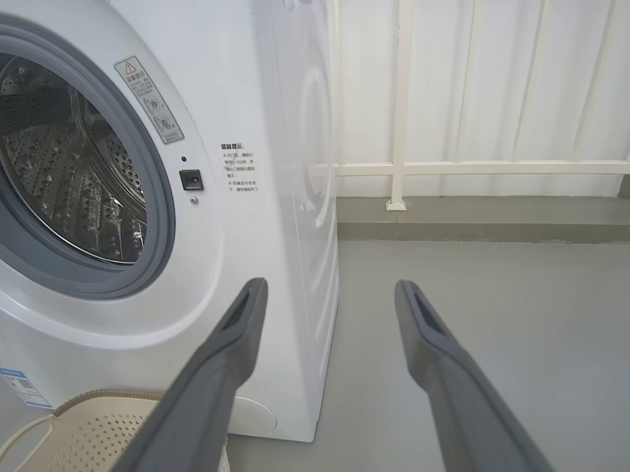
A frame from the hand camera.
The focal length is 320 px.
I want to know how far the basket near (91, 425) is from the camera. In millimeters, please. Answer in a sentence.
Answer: From the lens, the basket near (91, 425) is about 507 millimeters away.
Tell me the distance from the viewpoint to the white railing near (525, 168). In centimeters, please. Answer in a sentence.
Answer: Seen from the camera, the white railing near (525, 168) lies at a depth of 102.5 centimeters.
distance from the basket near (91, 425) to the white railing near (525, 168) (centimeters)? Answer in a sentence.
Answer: The basket near (91, 425) and the white railing near (525, 168) sit about 128.6 centimeters from each other.
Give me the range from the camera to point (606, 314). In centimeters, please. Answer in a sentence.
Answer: Point (606, 314) sits 71.4 centimeters from the camera.
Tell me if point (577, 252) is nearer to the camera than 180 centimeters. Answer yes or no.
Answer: yes
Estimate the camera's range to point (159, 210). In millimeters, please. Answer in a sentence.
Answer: Seen from the camera, point (159, 210) lies at a depth of 364 millimeters.
